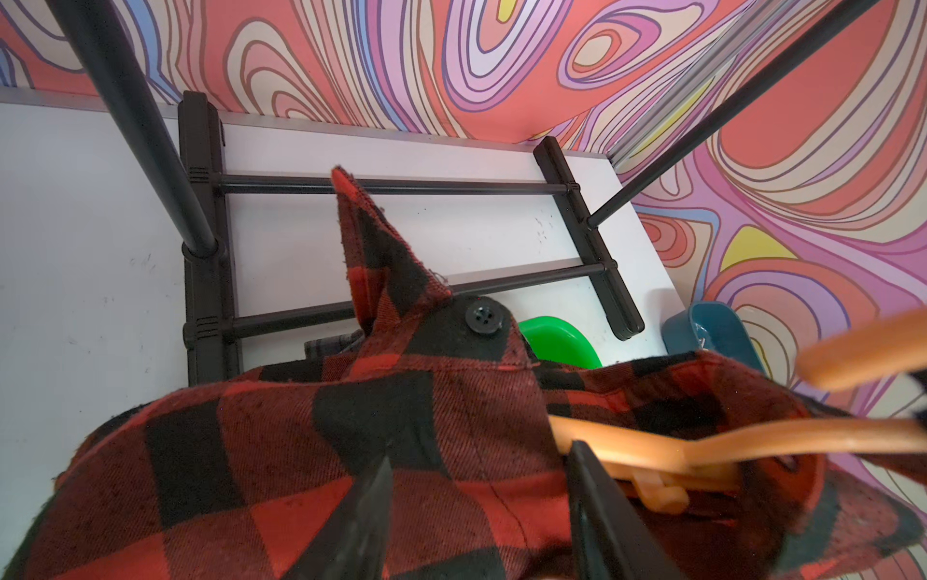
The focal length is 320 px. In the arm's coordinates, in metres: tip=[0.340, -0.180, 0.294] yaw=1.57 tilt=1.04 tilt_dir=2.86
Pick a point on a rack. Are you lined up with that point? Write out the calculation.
Rack: at (198, 220)
Going straight down, the gripper lands at: (342, 477)
Gap right in the image ≈ -0.156 m
Gap up in the image ≈ 0.175 m
Image right, in the arm's axes = (cos(yaw), sin(yaw)) = (cos(1.57), sin(1.57)) = (0.001, 1.000)
Image up, in the arm's axes = (-sin(yaw), cos(yaw)) = (-1.000, 0.001)
Move = gap right × image right + gap up × image up = -0.156 × (0.001, 1.000) + 0.175 × (-1.000, 0.001) = (-0.175, -0.156) m
New position = tip + move = (0.340, -0.180) + (-0.175, -0.156) = (0.165, -0.336) m
Length of the move = √((-0.175)² + (-0.156)²) = 0.234 m
Lined up (within 0.02 m)? 0.234 ≥ 0.02, so no
